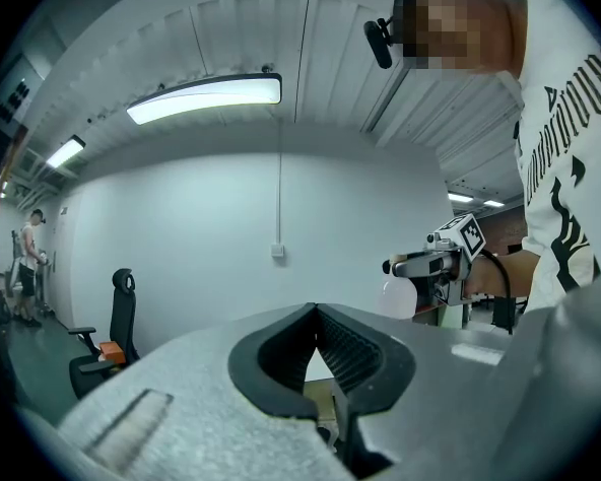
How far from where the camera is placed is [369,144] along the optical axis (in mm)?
1363

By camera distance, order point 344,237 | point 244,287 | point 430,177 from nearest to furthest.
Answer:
1. point 244,287
2. point 344,237
3. point 430,177

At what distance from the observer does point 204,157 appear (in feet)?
4.020

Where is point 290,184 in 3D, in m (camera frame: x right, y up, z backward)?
(-0.084, 0.472, -1.231)

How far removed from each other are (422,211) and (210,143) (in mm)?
2275

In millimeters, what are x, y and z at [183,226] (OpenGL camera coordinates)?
(-989, 103, -1126)

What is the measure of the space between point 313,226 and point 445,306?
4.801 feet

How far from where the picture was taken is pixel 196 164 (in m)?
1.211

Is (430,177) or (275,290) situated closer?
(275,290)

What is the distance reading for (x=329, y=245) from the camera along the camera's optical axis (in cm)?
117.8

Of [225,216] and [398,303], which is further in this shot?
[225,216]

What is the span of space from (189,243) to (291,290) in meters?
0.907

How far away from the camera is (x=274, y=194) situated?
1210mm

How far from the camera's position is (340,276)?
1.148 m

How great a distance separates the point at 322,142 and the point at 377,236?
1042mm

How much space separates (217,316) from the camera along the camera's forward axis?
1045 millimetres

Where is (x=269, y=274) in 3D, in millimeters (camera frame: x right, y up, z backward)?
(-229, -252, -1118)

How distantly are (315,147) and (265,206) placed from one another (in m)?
0.749

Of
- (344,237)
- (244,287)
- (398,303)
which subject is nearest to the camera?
(398,303)

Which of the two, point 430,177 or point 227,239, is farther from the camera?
point 430,177

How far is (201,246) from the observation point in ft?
3.660

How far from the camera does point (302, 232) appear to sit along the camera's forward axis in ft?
3.863

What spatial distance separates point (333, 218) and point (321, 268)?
1.348 feet
